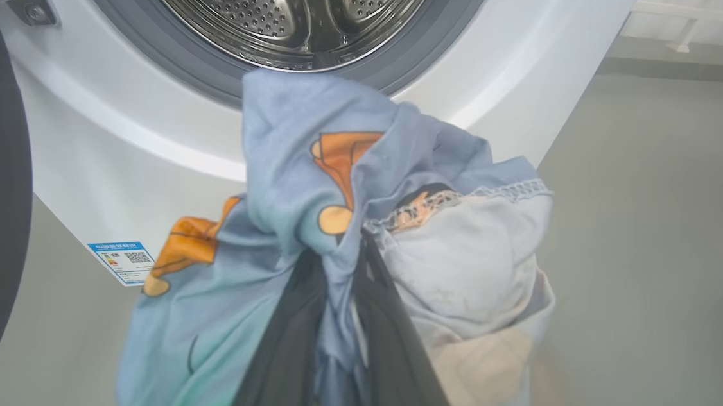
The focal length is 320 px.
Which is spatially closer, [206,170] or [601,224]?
[206,170]

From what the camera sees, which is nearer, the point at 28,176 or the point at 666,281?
the point at 28,176

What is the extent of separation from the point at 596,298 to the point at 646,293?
0.098 metres

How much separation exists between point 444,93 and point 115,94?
30.4 centimetres

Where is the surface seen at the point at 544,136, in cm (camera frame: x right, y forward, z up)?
(20.9, 36.7, 7.6)

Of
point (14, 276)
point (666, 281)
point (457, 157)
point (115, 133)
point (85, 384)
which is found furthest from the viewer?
point (666, 281)

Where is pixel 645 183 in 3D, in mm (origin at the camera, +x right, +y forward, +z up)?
(656, 741, 44)

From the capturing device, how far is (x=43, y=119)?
9.84 inches

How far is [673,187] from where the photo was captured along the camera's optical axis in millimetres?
740

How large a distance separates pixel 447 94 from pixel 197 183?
0.279 metres

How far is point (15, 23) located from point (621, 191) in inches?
38.55

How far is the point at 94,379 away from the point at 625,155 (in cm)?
115.1

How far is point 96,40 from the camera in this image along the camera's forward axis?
0.222 m

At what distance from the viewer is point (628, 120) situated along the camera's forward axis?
0.928 m

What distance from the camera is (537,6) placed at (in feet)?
0.867

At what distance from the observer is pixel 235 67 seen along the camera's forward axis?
11.08 inches

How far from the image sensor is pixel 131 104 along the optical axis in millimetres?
268

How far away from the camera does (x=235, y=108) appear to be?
11.47 inches

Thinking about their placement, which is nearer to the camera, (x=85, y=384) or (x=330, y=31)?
(x=330, y=31)

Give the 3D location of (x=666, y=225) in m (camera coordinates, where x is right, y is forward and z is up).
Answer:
(0.623, 0.658, -0.046)

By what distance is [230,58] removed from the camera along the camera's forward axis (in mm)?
283

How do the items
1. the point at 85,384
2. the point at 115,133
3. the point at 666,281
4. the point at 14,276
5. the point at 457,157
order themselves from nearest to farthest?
the point at 457,157, the point at 14,276, the point at 115,133, the point at 85,384, the point at 666,281

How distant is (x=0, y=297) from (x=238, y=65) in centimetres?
25.1
